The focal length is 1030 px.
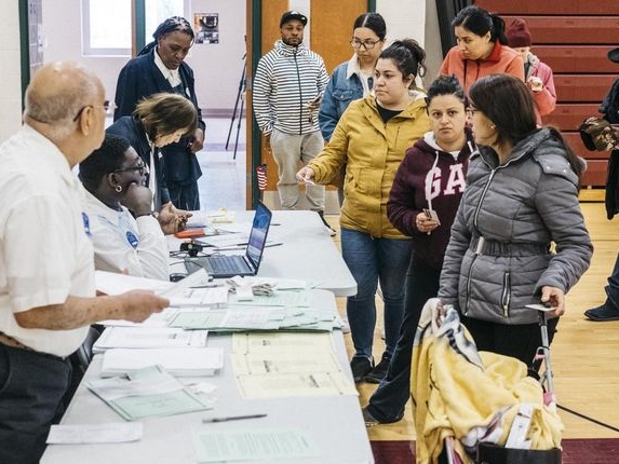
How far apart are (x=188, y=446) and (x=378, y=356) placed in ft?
10.1

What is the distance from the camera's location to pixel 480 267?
10.7 ft

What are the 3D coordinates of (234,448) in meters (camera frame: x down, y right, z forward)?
(0.48, -0.17, 2.29)

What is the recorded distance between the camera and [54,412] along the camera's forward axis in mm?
2590

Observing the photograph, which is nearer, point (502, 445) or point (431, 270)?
point (502, 445)

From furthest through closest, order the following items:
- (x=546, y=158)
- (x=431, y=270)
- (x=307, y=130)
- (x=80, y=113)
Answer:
(x=307, y=130)
(x=431, y=270)
(x=546, y=158)
(x=80, y=113)

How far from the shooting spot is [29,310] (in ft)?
7.40

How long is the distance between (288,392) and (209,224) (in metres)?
2.23

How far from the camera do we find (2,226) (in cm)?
224

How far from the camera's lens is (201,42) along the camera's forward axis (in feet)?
51.6

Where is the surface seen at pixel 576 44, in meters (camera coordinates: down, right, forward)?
(-1.79, 2.54, 9.90)

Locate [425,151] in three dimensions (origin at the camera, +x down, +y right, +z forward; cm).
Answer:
(-31, 45, 405)

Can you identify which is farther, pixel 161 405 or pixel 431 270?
pixel 431 270

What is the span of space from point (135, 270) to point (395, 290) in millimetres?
1508

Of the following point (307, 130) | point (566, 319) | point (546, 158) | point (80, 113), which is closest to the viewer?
point (80, 113)

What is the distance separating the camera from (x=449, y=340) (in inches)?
107

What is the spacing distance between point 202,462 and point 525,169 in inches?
58.8

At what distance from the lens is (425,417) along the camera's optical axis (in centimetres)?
275

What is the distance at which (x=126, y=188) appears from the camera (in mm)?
3513

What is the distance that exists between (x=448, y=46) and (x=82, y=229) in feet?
23.4

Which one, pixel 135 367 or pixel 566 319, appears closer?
pixel 135 367

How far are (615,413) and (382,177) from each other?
1.47 m

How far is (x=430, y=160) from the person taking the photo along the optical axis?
4.03 meters
